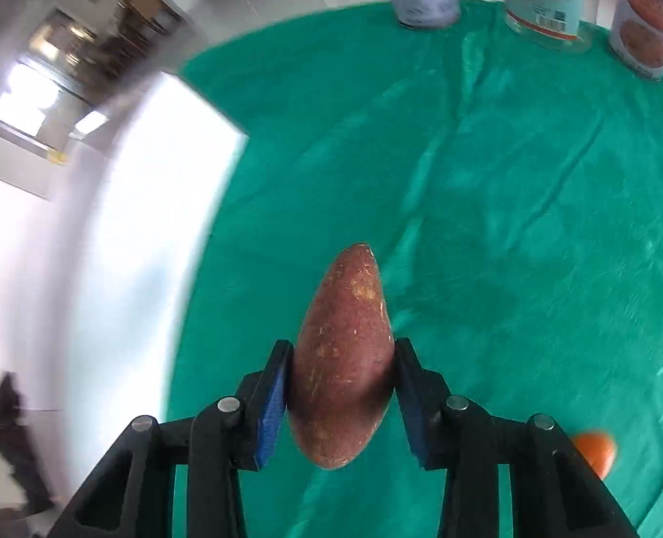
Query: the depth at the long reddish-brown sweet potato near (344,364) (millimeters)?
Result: 93 mm.
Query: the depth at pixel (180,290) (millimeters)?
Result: 222 mm.
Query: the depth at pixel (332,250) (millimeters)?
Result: 188 mm.
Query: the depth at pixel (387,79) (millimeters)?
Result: 203 mm.
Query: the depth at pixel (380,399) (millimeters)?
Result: 95 mm.
